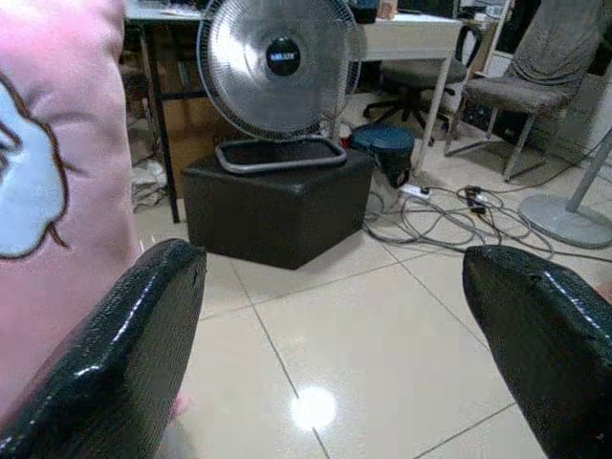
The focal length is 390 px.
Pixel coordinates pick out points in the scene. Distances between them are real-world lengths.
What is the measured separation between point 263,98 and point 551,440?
105.4 centimetres

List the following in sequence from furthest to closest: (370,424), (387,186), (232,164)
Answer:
(387,186) → (232,164) → (370,424)

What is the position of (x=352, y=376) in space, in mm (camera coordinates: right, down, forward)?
(112, 358, 931)

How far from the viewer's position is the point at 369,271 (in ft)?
4.006

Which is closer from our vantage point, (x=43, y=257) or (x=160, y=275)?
(x=160, y=275)

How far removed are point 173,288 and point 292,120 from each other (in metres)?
1.046

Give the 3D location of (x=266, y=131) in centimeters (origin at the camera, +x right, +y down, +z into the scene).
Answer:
(-11.1, -26.8, 108.8)

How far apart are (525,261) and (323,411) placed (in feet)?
2.884

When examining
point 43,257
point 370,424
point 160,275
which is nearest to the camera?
point 160,275

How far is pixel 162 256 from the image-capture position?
0.081 m

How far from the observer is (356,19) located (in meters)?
1.189

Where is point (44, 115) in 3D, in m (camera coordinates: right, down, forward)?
(-0.143, -0.061, 0.211)

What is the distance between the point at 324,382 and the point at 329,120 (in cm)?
69.9

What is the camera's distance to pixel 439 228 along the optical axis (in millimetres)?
1431

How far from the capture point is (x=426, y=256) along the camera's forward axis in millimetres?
1292

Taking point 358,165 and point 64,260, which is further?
point 358,165

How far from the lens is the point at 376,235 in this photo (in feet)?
4.487

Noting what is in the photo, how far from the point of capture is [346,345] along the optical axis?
99.6cm

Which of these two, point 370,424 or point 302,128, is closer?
point 370,424

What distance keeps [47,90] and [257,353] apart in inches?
33.44

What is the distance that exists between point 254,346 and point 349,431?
301 millimetres

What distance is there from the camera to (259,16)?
972mm

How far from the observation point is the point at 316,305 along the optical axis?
1096mm
